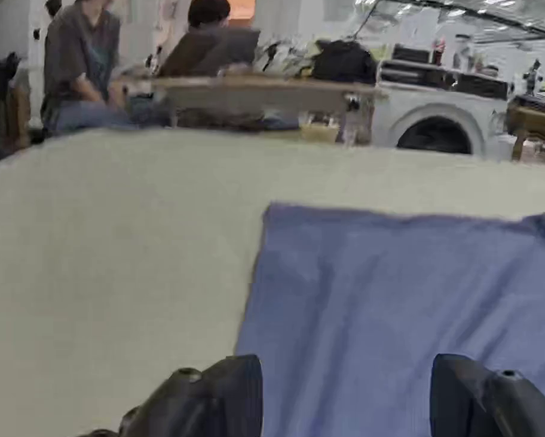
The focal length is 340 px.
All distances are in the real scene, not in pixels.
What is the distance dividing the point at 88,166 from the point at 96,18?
1044mm

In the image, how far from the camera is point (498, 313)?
0.941 ft

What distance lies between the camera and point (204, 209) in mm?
527

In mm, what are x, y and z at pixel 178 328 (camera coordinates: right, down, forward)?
(-89, 100, 299)

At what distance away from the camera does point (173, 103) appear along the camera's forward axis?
4.848ft

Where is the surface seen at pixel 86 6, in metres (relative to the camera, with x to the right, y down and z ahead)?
(-0.894, -0.921, 1.226)

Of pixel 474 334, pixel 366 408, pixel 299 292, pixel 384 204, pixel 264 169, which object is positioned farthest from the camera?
pixel 264 169

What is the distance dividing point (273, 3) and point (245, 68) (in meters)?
5.007

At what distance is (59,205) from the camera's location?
521 mm

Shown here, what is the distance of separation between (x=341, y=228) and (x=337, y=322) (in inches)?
7.06

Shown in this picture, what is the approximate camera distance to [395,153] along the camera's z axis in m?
0.950

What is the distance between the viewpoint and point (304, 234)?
1.442ft

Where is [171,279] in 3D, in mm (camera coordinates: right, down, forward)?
(-113, 67, 365)

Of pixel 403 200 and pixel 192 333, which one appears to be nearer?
pixel 192 333

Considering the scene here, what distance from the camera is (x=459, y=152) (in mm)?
1293

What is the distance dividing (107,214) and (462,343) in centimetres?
50.3

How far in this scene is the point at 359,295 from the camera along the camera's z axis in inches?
12.99

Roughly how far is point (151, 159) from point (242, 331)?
59.1cm

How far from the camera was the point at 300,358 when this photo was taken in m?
0.264

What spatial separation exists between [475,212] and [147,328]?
552 mm

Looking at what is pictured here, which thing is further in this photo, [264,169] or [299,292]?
[264,169]

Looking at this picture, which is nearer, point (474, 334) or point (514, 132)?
point (474, 334)

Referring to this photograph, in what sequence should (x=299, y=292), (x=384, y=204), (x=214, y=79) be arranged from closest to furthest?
(x=299, y=292)
(x=384, y=204)
(x=214, y=79)
